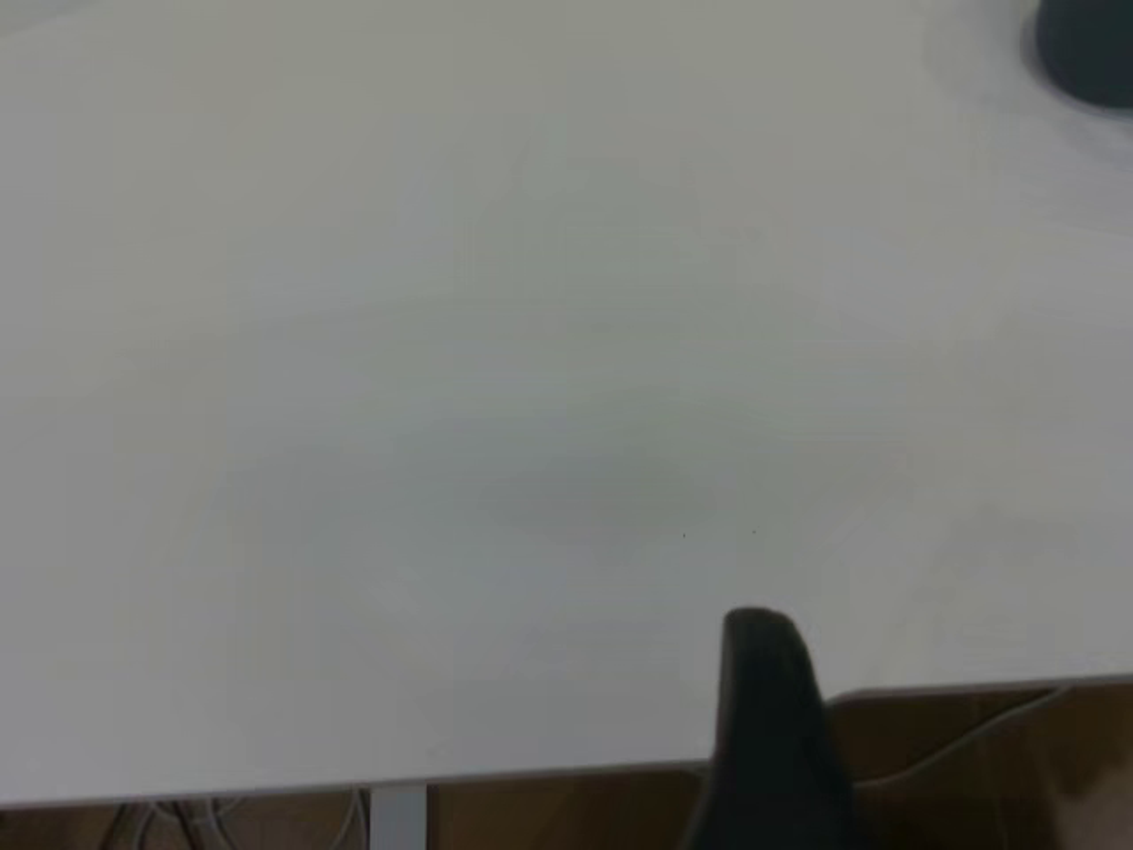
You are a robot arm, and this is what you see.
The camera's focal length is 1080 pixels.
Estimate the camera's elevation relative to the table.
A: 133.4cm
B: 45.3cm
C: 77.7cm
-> B
